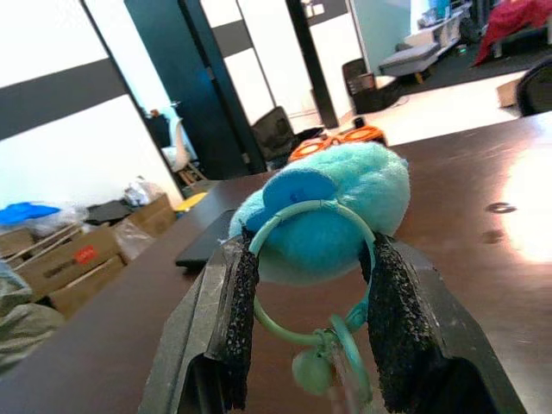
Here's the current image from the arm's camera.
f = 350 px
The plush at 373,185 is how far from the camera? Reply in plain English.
It's about 0.111m away.
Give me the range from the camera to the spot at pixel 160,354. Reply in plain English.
About 0.069m.
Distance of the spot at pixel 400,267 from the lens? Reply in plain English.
It's 0.087m away.
